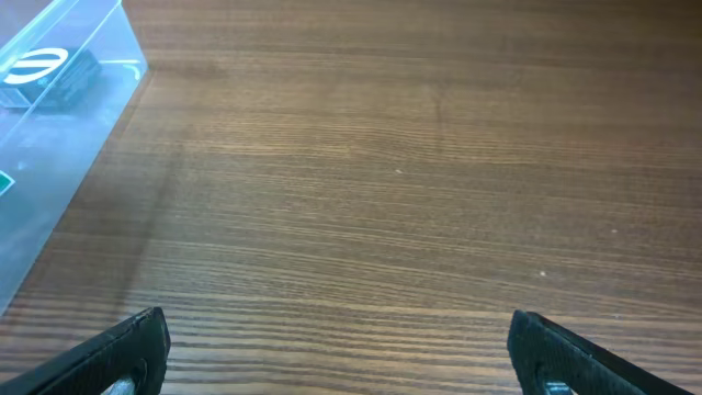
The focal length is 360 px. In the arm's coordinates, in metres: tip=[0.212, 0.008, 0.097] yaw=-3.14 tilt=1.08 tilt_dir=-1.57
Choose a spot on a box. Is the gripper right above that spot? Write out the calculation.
Box: at (74, 66)
Where the gripper would land: (345, 394)
Offset right in the picture ≈ -0.200 m
Offset up in the picture ≈ 0.197 m
Picture right, in the arm's axes = (cos(yaw), sin(yaw)) = (cos(-3.14), sin(-3.14)) = (-1.000, -0.002)
Picture up, in the arm's axes = (-sin(yaw), cos(yaw)) = (0.002, -1.000)
Move = offset right · picture right + offset up · picture up = -0.200 · (-1.000, -0.002) + 0.197 · (0.002, -1.000) = (0.200, -0.197) m
Target = tip + move = (0.212, 0.008) + (0.200, -0.197) = (0.412, -0.189) m
Distance to move = √(0.200² + (-0.197)²) = 0.281 m
Lined up (within 0.02 m)? 0.281 ≥ 0.02, so no
